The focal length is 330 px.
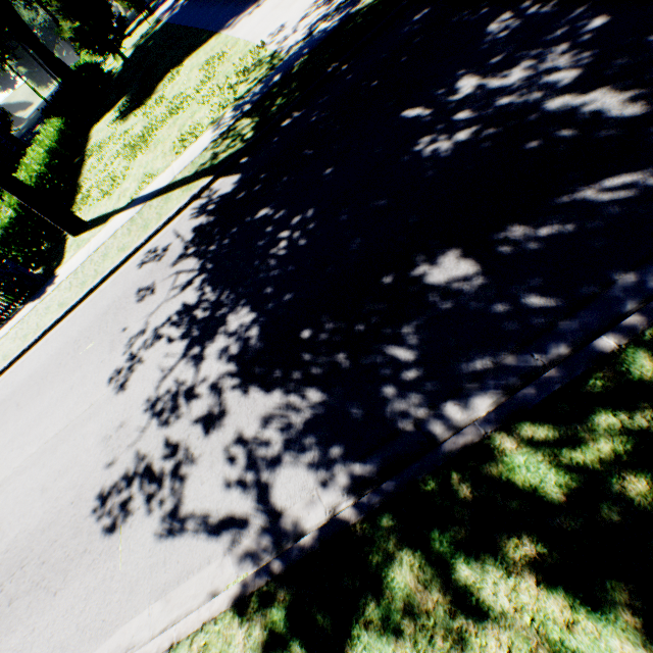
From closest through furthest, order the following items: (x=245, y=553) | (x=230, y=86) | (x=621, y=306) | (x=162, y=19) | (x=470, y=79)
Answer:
(x=621, y=306) < (x=245, y=553) < (x=470, y=79) < (x=230, y=86) < (x=162, y=19)

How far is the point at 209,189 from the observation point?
895 centimetres

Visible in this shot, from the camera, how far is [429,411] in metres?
3.47

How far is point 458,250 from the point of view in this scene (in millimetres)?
4191

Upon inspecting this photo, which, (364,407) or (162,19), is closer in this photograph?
(364,407)

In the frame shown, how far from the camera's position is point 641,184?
3.48 meters

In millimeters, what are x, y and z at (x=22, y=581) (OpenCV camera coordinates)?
(-4924, 4130, 5297)

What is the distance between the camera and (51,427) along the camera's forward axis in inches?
281

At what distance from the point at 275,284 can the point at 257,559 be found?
154 inches

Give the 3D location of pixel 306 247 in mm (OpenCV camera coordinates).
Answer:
(-348, -1383, 5711)

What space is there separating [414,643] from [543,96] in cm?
662

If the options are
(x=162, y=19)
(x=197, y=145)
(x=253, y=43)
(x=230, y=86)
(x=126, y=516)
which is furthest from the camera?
(x=162, y=19)

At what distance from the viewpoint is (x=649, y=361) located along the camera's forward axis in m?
2.69

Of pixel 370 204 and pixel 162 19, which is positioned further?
pixel 162 19

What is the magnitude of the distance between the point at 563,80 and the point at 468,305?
3763mm

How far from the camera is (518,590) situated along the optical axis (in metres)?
2.45

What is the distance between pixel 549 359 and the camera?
315cm

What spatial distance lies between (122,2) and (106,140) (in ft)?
118

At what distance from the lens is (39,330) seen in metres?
10.0

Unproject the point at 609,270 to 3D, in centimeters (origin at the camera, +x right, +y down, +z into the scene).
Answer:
(282, -55, 325)

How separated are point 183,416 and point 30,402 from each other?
5.99 meters

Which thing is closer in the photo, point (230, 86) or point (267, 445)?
point (267, 445)

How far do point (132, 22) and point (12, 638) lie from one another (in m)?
94.3
